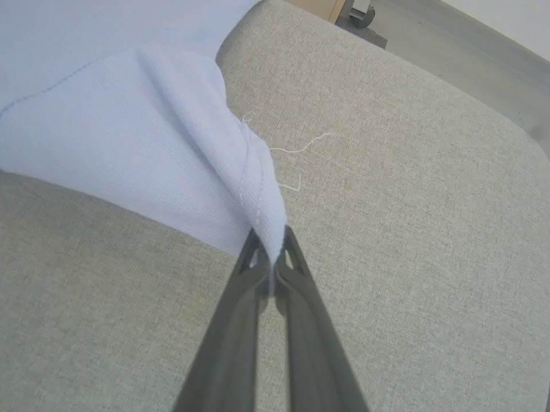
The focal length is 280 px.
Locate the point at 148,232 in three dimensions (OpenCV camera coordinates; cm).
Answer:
(-8.4, 1.8, 18.6)

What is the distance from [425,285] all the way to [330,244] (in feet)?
0.28

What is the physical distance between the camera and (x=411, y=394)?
202 mm

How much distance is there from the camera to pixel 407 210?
0.24 m

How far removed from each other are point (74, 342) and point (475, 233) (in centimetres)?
31.6

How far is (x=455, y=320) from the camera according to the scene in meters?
0.23

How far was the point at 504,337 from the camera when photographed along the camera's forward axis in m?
0.23

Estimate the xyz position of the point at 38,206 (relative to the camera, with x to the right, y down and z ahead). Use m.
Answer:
(-0.155, 0.001, 0.176)

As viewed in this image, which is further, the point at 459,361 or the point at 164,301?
the point at 459,361

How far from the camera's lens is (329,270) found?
8.23 inches

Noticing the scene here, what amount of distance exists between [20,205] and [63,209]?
28mm

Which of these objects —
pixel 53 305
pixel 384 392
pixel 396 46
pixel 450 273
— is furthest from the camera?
pixel 396 46

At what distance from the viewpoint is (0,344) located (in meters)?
0.16

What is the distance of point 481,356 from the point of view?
223 millimetres

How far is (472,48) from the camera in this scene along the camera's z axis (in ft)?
2.80

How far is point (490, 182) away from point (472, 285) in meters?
0.10

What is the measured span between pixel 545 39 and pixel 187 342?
3.719 feet

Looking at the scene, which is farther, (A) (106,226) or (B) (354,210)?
(B) (354,210)

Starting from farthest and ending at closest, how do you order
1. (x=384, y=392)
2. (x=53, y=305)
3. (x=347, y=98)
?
(x=347, y=98) → (x=384, y=392) → (x=53, y=305)

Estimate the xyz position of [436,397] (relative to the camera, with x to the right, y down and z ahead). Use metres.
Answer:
(0.117, 0.139, 0.206)

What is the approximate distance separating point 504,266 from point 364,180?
0.481 ft

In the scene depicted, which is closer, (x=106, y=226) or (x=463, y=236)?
(x=106, y=226)

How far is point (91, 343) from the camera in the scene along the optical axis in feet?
0.54
